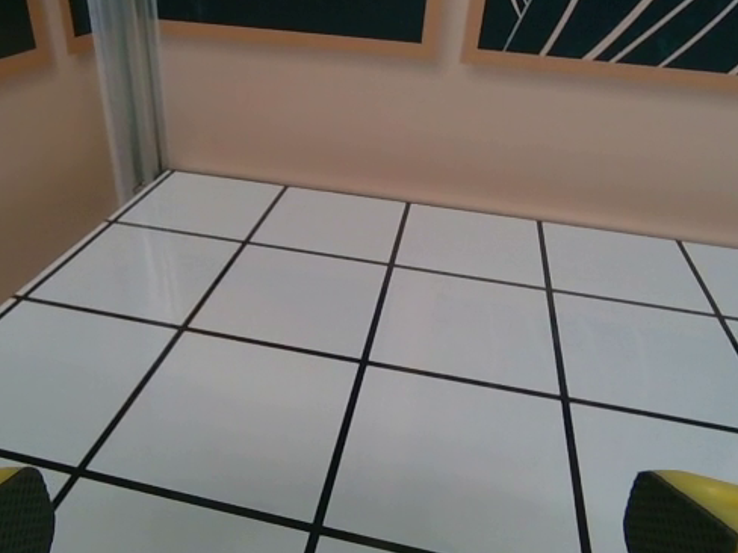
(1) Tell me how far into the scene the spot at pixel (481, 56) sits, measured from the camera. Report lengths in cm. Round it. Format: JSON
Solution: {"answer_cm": 45}
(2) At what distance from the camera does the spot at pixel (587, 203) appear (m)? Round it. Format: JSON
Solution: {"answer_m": 0.49}
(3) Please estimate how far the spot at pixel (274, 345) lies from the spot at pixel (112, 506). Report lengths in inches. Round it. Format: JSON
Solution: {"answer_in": 5}
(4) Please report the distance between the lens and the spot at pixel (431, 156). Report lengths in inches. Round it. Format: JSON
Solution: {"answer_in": 19}
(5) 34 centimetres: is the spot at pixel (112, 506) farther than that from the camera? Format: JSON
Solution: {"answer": false}
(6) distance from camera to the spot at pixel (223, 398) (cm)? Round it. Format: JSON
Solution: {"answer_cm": 28}
